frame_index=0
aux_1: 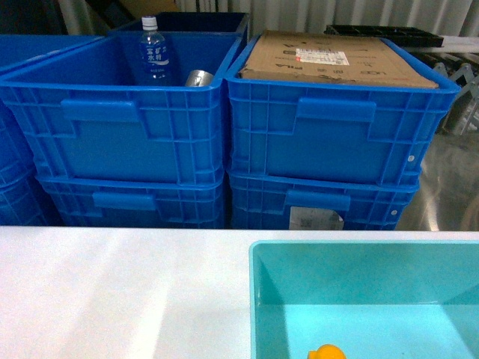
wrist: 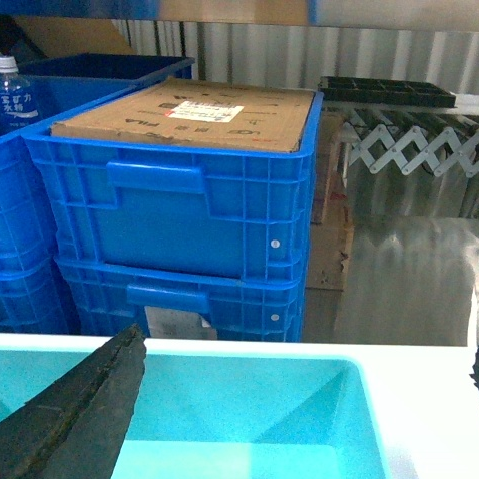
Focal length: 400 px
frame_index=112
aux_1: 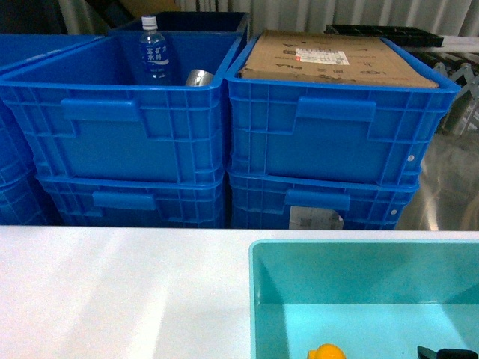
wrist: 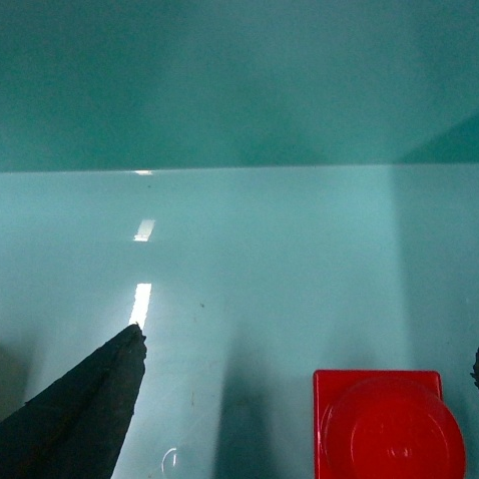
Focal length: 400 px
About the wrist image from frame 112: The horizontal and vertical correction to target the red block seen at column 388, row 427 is 14 mm to the right and 1 mm down.
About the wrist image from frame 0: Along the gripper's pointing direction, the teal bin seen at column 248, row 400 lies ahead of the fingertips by 143 mm.
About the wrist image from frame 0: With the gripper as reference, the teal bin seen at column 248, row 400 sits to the left.
